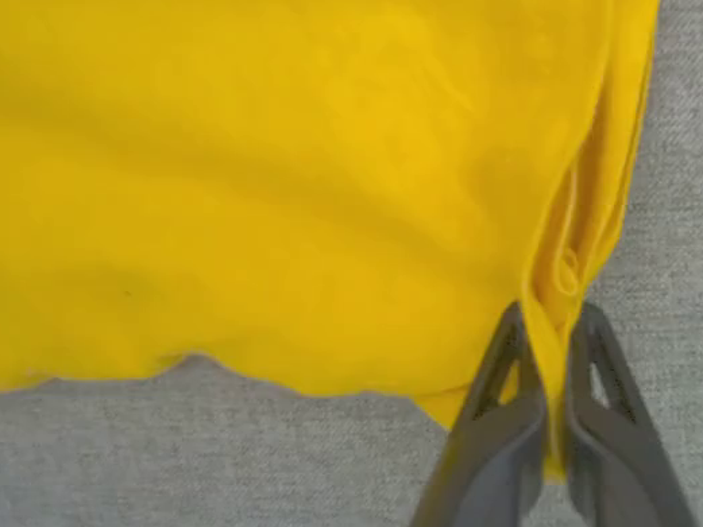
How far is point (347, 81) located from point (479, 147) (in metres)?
0.026

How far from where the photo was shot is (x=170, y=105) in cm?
12.9

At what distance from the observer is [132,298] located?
140mm

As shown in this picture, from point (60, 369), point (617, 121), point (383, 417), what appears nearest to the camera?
point (617, 121)

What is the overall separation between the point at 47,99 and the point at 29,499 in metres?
0.084

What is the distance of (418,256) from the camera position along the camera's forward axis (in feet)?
0.387

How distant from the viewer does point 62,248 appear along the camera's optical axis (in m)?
0.144

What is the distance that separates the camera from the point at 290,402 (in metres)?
0.135

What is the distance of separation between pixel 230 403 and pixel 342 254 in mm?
39

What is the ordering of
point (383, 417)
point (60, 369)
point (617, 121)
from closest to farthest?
point (617, 121) → point (383, 417) → point (60, 369)

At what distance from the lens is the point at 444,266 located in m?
0.116

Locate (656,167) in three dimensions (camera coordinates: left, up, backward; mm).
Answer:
(-52, 17, -106)

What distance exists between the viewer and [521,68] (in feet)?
0.355

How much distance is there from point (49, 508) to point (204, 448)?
41 millimetres

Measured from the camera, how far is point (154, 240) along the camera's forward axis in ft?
0.451

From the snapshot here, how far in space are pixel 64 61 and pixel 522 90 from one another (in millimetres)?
84

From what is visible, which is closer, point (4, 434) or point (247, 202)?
point (247, 202)

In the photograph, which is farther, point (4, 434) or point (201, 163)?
point (4, 434)

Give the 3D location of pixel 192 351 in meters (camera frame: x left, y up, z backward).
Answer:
(0.029, -0.017, -0.139)

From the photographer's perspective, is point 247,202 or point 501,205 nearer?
point 501,205

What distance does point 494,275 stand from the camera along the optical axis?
0.112m

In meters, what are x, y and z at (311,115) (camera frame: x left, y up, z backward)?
(0.006, 0.026, -0.121)

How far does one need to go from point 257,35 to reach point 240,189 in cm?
2.8
